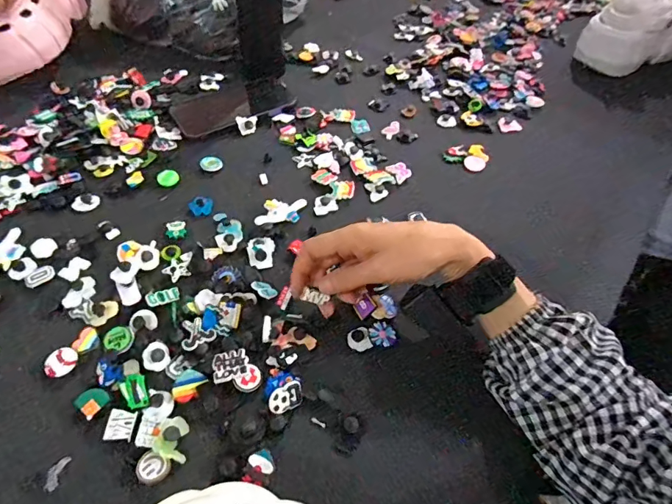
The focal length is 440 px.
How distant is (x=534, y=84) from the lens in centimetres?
67.6

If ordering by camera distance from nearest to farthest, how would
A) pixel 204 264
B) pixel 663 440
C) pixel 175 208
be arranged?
1. pixel 663 440
2. pixel 204 264
3. pixel 175 208

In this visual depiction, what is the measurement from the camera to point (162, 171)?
0.52m

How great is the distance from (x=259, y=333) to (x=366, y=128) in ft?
1.08

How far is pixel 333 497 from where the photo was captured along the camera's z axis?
32.5cm

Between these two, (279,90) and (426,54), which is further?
(426,54)

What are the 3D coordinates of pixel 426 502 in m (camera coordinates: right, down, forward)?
(0.068, 0.189, 0.331)

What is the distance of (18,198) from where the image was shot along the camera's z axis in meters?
0.48

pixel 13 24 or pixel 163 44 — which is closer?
pixel 13 24

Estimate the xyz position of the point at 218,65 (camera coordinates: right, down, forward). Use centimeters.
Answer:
(-17.8, -28.3, 67.1)

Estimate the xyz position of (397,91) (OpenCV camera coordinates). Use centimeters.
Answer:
(8.9, -23.4, 64.7)

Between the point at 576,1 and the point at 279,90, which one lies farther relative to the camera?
the point at 576,1

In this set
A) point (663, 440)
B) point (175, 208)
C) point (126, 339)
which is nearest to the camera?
point (663, 440)

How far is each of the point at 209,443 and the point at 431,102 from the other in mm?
515

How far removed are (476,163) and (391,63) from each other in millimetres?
244

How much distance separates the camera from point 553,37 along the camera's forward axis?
0.78 m

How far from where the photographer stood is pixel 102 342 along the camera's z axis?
1.250ft

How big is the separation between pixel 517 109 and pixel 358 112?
232 mm

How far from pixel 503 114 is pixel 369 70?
0.683 feet

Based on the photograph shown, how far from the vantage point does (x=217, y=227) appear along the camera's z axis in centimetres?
47.2

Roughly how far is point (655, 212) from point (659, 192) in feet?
0.14

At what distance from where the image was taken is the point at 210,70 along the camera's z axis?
2.176 ft

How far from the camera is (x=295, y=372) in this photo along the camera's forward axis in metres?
0.38
